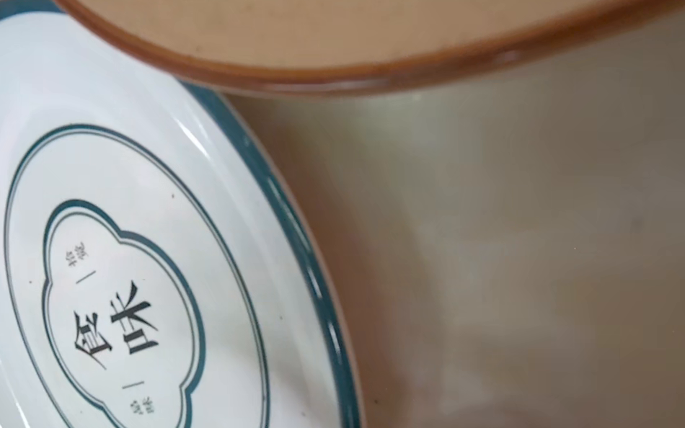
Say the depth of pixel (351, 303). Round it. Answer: Approximately 4 in
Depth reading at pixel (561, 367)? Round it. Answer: Approximately 4 in
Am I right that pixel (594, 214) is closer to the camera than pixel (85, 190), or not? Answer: Yes
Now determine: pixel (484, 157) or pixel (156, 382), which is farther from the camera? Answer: Pixel (156, 382)
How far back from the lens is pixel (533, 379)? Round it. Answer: Approximately 4 in
